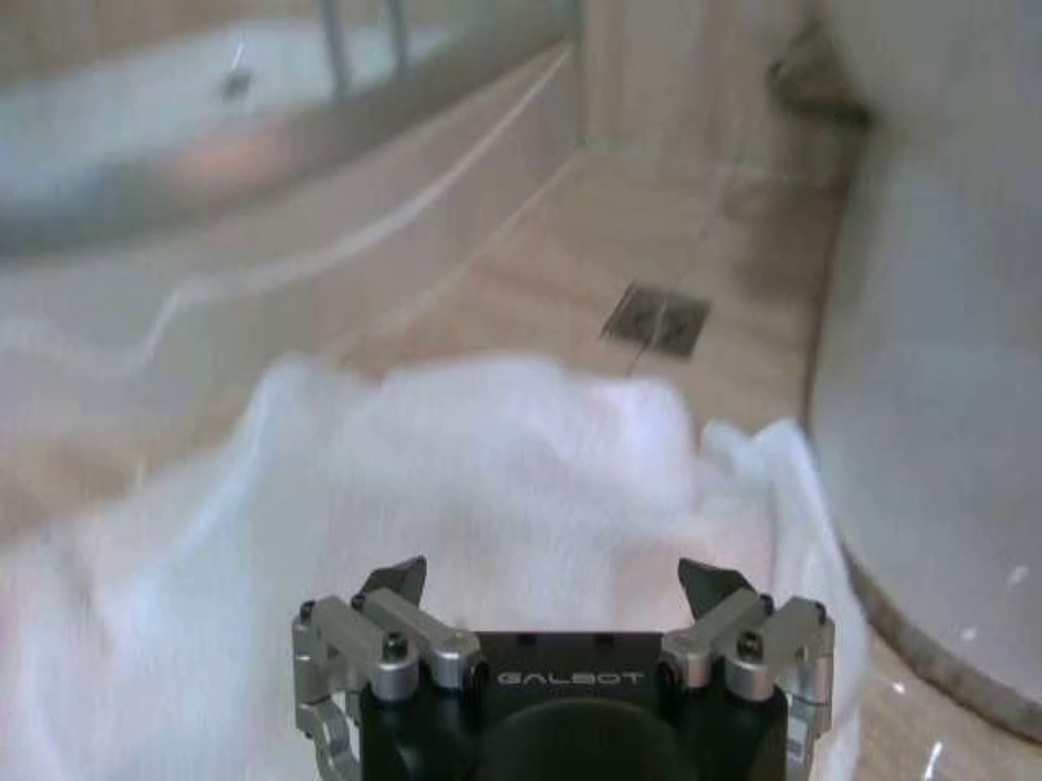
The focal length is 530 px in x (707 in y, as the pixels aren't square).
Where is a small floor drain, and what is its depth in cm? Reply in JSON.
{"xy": [663, 321], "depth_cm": 62.2}
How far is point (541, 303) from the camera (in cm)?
65.6
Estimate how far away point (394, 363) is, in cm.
60.4
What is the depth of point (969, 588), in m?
0.313
